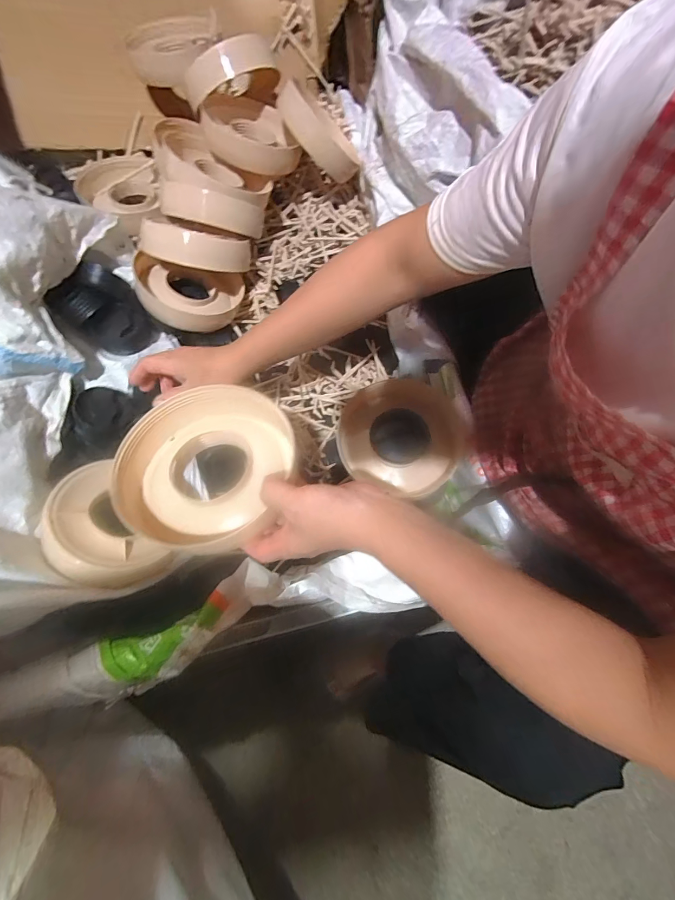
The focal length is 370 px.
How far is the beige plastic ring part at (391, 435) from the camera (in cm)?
50.3
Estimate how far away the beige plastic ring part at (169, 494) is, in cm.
34.5
